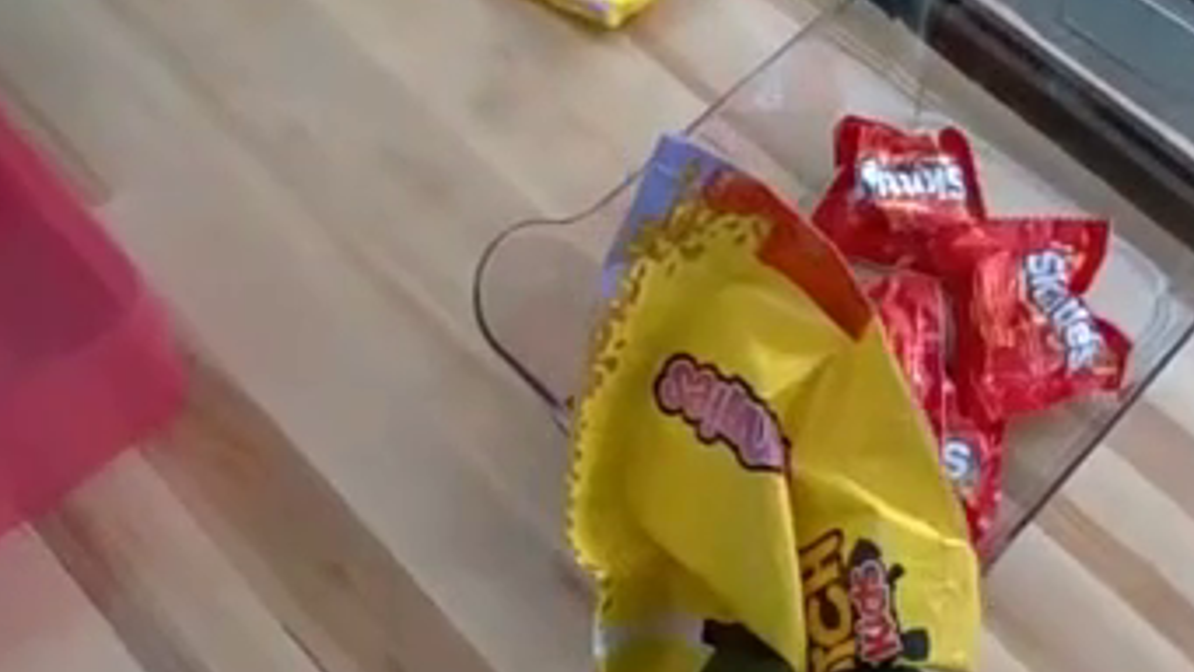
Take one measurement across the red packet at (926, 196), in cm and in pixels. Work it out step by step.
Actual span ≈ 6.0 cm
Edge pixels: (831, 186), (980, 203)
Span in pixels = √((980 − 831)² + (203 − 186)²) = 150 px
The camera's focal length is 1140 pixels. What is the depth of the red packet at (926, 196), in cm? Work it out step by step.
Distance from the camera = focal length × actual span / span in pixels = 1140 × 6.0 / 150 = 45.6 cm
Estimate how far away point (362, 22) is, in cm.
50.0
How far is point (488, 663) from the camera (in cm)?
38.9
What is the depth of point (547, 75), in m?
0.49
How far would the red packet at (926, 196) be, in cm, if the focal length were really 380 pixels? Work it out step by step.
Distance from the camera = focal length × actual span / span in pixels = 380 × 6.0 / 150 = 15.2 cm
